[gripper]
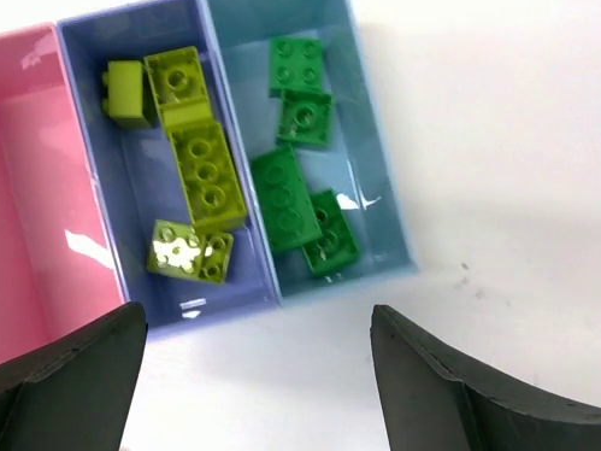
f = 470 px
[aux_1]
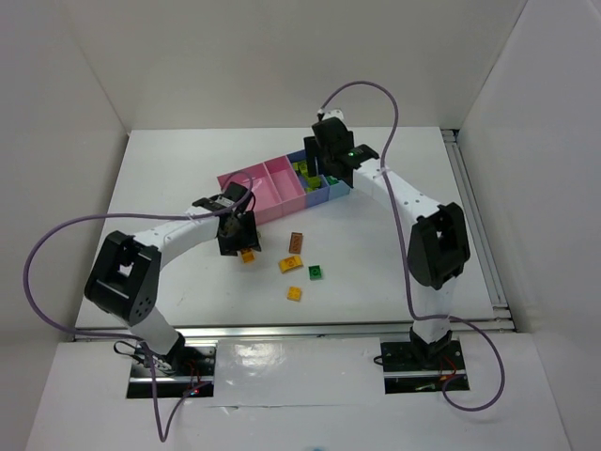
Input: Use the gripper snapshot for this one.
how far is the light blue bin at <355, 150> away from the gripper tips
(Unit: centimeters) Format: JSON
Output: {"answer_cm": 17.3}
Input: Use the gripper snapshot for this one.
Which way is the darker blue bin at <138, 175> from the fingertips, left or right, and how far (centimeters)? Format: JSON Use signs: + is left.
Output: {"left_cm": 8.2}
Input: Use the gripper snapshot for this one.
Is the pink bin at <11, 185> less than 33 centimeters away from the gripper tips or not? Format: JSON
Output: {"answer": true}
